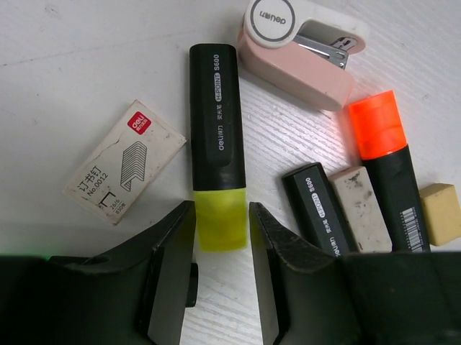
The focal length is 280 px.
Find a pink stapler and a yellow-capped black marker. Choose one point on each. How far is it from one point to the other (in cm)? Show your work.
Pink stapler: pixel (299, 54), depth ≈ 13.3 cm
Yellow-capped black marker: pixel (217, 144), depth ≈ 13.8 cm
Gap across the image ≈ 5.7 cm
Depth gap = 13.8 − 13.3 = 0.5 cm
Straight-line distance = √(gap across the image² + depth gap²) = √(5.7² + 0.5²) = 5.7 cm
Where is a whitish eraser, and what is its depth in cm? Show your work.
Location: (360, 208)
Edge pixels: (346, 218), (378, 206)
Span in pixels = √((378 − 346)² + (218 − 206)²) = 34 px
Real span ≈ 2.0 cm
Depth = focal length × real span ÷ span in pixels = 280 × 2.0 ÷ 34 = 16.5 cm
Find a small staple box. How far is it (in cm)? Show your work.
Location: (123, 172)
Edge pixels: (87, 209), (161, 120)
Span in pixels = √((161 − 87)² + (209 − 120)²) = 116 px
Real span ≈ 5.5 cm
Depth = focal length × real span ÷ span in pixels = 280 × 5.5 ÷ 116 = 13.3 cm
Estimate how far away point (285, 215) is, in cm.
16.2
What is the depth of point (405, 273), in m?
0.033
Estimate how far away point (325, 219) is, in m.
0.152
